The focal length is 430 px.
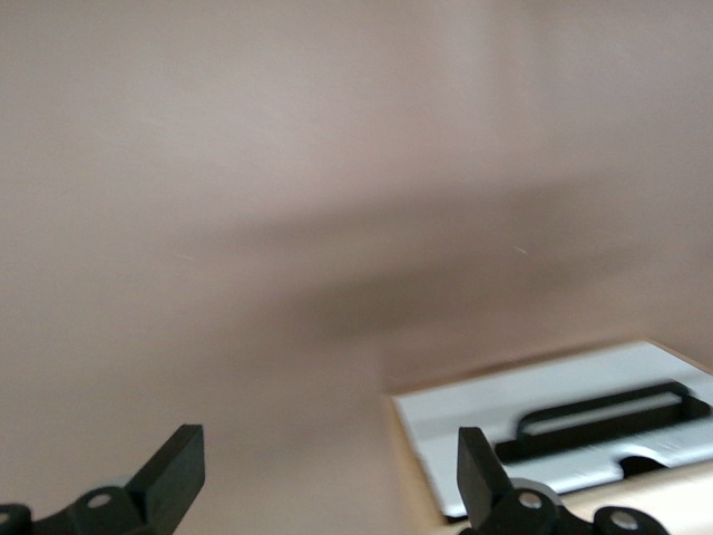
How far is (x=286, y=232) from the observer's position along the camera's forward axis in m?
0.439

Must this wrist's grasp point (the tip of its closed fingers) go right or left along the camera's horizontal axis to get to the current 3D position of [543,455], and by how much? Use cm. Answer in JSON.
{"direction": "right", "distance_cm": 17.3}

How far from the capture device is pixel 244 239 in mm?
433

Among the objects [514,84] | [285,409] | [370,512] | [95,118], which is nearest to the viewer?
[95,118]

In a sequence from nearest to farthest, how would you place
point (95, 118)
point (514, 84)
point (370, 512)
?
1. point (95, 118)
2. point (514, 84)
3. point (370, 512)

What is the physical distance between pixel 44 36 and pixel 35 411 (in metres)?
0.358

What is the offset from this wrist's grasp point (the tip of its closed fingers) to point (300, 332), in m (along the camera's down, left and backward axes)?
(0.004, 0.055, -0.306)

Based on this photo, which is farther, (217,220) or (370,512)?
(370,512)

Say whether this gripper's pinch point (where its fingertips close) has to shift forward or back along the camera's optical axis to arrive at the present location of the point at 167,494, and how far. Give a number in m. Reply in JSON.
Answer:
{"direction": "back", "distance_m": 0.040}

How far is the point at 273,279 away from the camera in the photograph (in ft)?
1.474

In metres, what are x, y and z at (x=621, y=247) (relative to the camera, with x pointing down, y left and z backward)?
(-0.028, -0.305, -0.501)

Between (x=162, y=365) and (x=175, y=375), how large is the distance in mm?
17

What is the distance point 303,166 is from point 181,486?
0.340 m

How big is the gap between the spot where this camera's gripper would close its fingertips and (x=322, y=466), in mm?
396

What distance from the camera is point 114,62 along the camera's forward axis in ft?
1.241

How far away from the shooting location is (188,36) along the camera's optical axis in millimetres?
384

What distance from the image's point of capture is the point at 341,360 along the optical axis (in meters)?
0.488

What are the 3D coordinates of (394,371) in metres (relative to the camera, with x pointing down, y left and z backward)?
(0.116, -0.041, -0.502)

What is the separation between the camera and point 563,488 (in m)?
0.348

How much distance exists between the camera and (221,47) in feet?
1.277

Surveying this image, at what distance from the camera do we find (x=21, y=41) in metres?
0.364

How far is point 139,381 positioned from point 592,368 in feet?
1.603

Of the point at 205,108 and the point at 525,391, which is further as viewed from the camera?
the point at 525,391

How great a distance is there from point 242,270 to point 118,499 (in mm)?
344

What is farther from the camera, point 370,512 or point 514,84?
point 370,512

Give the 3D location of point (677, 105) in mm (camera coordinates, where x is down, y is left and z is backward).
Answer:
(-180, -342, -461)

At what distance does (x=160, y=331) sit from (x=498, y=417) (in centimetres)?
35.2
